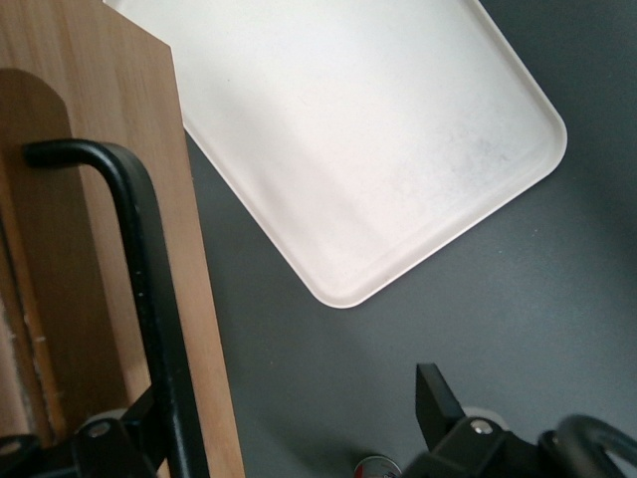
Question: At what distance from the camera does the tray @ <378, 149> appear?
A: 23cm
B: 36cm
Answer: B

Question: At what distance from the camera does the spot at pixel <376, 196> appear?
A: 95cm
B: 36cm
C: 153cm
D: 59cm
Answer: B

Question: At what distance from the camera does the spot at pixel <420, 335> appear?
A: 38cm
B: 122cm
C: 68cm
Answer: A

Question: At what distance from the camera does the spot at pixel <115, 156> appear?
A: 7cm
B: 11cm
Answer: B

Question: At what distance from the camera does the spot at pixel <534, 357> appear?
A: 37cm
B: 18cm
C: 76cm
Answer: A

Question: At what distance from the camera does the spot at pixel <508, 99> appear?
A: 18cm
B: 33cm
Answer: B

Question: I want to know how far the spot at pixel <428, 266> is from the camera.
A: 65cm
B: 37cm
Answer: B

